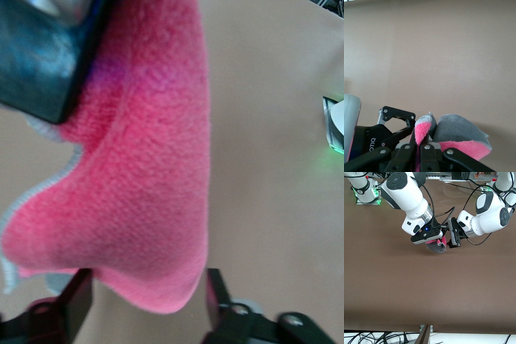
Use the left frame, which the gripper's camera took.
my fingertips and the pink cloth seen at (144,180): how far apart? Distance from the claw tips to the pink cloth seen at (144,180) is estimated at 10.4 centimetres.
